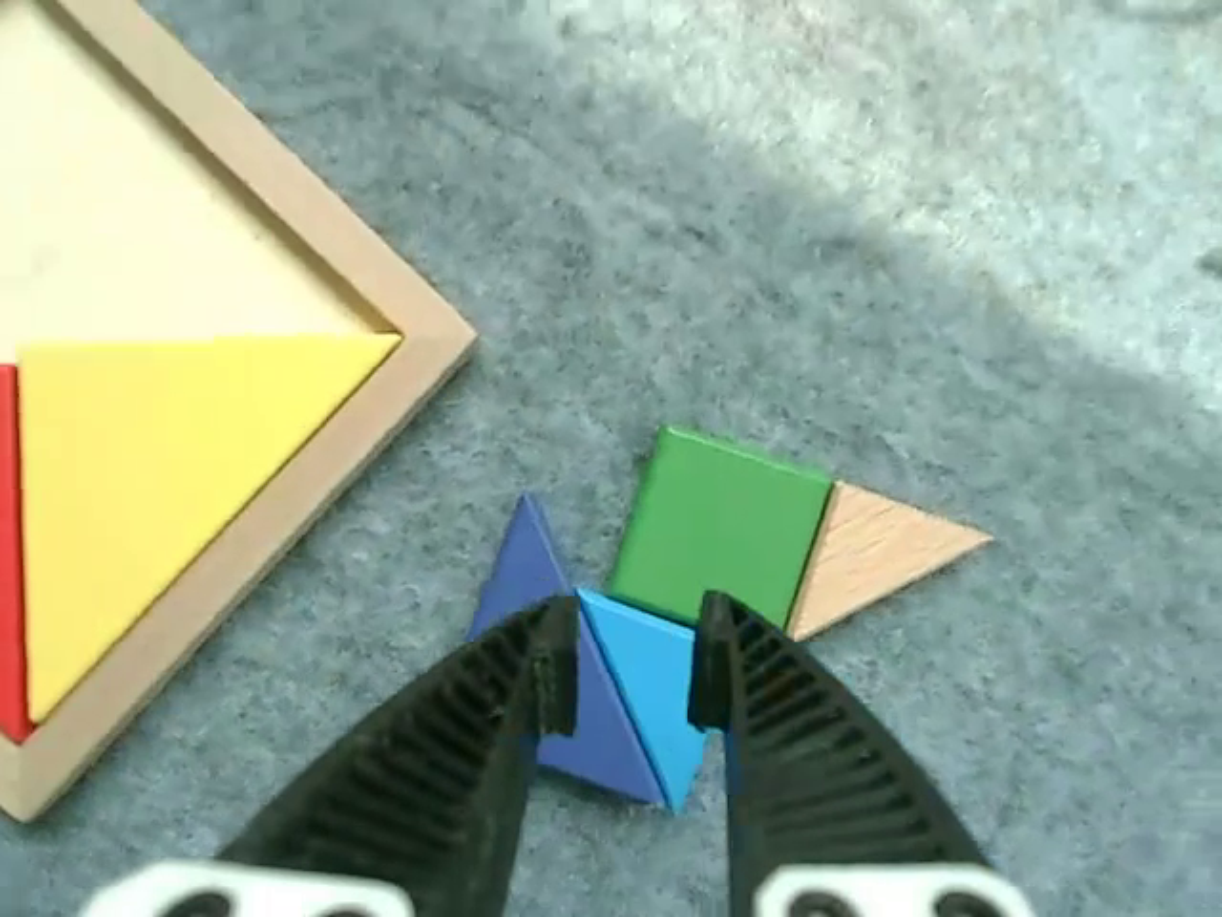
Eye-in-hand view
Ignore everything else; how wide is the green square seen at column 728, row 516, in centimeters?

3.5 centimeters.

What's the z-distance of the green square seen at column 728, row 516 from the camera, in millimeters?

167 millimeters.

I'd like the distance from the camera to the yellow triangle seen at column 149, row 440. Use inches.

6.2 inches.

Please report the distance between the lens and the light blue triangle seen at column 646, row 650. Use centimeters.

16.5 centimeters.

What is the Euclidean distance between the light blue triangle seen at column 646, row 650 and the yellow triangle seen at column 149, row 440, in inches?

3.9 inches.

